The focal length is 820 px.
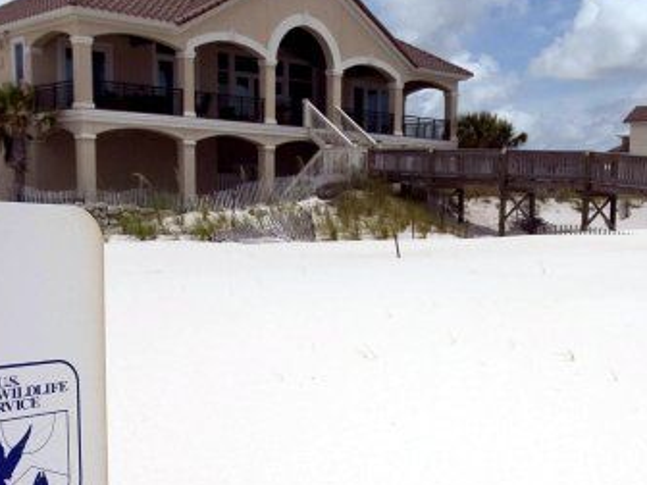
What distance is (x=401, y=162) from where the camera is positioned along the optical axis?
29321mm

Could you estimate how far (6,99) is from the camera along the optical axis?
2799cm

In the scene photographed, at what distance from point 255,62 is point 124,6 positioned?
662cm

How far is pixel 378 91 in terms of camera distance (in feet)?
126

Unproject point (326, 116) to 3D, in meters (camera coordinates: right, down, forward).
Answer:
(0.33, -5.10, 34.10)

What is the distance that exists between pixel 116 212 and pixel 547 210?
19687mm

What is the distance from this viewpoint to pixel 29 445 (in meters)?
1.43

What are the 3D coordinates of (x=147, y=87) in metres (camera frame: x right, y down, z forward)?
(-5.96, -5.40, 30.56)

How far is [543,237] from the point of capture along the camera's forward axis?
666 inches

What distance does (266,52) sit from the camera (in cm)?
3184

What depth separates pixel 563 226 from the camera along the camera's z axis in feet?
99.9

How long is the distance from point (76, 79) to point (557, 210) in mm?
19653

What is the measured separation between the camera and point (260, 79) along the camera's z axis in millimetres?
34013

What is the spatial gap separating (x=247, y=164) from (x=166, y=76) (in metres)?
4.60

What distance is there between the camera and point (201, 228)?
66.6ft

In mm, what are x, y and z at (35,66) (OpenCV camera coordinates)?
(-9720, -6040, 30758)
